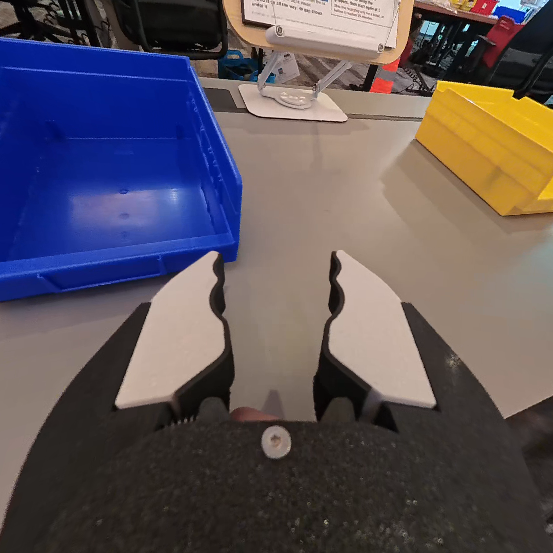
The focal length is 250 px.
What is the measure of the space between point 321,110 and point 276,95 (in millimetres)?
106

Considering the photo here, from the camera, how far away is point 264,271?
0.26 metres

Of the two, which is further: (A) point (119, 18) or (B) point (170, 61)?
(A) point (119, 18)

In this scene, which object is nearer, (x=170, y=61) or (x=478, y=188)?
(x=170, y=61)

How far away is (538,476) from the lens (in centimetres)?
20.6

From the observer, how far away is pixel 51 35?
6.414ft

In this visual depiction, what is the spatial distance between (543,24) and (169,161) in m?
3.23

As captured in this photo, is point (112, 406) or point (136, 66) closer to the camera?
point (112, 406)

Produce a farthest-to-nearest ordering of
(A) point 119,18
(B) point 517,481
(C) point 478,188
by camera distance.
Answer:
(A) point 119,18, (C) point 478,188, (B) point 517,481

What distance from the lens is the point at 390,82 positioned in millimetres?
1695

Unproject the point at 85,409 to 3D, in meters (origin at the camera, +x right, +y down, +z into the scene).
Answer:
(-0.045, 0.031, 0.060)

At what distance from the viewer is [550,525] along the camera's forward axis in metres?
0.18

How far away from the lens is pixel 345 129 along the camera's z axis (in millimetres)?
512

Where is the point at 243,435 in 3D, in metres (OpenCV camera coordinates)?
(-0.006, 0.032, 0.051)

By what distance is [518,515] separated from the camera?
43 millimetres

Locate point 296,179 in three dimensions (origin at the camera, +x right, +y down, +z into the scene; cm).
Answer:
(3.2, -15.0, 37.4)

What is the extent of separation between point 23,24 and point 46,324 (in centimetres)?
306.2

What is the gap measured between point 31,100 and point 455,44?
5.95 m

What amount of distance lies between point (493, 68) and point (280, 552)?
10.692ft

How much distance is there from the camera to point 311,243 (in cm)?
29.8

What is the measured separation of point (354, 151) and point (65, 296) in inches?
18.91

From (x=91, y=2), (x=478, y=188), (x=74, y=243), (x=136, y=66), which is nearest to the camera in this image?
(x=74, y=243)

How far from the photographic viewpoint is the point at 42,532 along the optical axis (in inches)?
1.70
